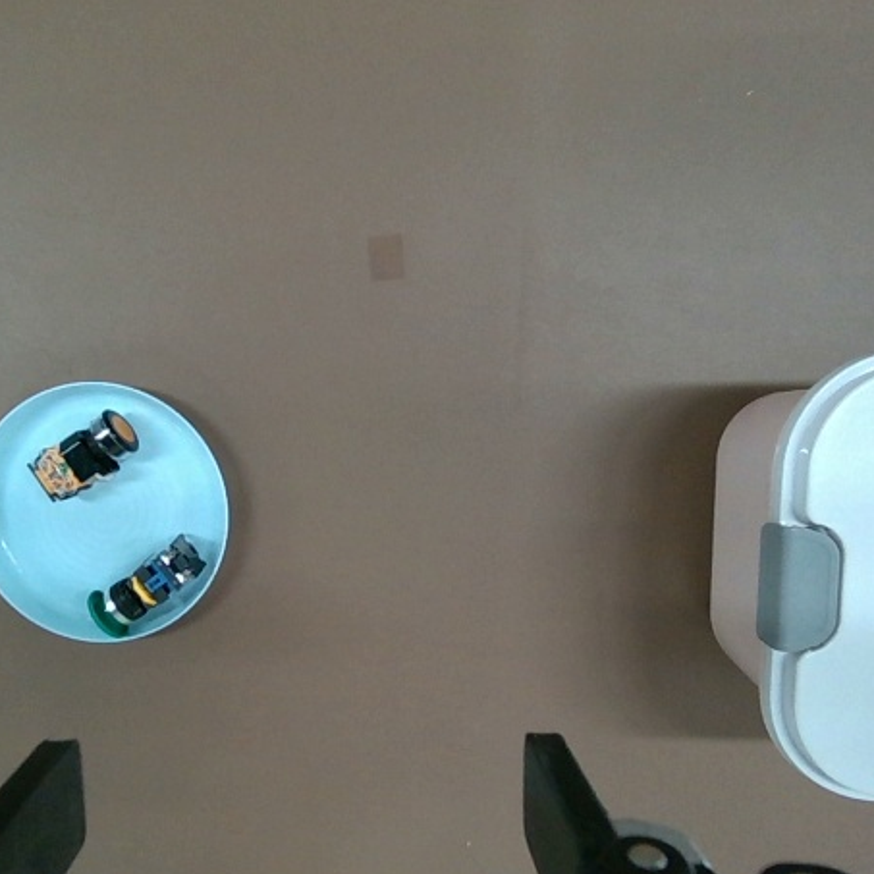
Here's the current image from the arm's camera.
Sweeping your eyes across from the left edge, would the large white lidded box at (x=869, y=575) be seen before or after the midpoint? After
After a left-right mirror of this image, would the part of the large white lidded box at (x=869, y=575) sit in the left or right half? Left
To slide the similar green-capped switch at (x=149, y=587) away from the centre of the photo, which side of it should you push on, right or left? Right
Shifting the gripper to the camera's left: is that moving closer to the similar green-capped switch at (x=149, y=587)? Yes
